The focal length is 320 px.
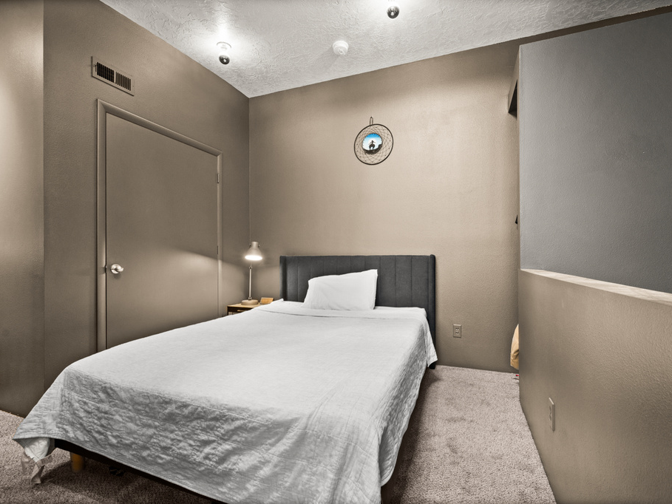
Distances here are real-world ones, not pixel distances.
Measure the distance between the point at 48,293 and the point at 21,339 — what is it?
0.41 metres

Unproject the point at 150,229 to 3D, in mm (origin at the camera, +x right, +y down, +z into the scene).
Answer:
(-1561, -191, 2754)

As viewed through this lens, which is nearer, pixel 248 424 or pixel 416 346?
pixel 248 424

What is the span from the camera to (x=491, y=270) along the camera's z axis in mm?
2868

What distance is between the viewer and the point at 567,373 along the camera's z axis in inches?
47.4

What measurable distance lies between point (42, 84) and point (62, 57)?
0.26m

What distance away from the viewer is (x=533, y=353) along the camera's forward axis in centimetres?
176

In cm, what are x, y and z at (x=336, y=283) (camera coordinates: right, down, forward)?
(1, 29, 299)

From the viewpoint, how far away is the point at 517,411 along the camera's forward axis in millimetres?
2104

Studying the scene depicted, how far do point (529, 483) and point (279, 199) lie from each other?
3261mm

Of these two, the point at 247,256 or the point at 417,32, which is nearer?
the point at 417,32

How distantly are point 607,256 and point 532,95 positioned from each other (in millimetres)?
1098

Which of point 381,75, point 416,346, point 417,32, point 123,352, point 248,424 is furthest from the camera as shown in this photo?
point 381,75

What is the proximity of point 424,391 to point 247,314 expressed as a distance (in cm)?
156

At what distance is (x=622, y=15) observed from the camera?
2.53 m

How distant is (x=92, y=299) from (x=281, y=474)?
2.08 meters

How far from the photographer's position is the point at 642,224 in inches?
68.2

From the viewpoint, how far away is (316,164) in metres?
3.57

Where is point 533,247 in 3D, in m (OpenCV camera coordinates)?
(1.26, -0.03, 1.98)

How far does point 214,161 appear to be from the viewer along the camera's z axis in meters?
3.42

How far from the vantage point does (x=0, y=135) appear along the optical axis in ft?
7.55

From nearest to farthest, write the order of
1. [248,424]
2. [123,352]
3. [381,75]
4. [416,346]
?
1. [248,424]
2. [123,352]
3. [416,346]
4. [381,75]

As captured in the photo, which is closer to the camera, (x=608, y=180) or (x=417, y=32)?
(x=608, y=180)
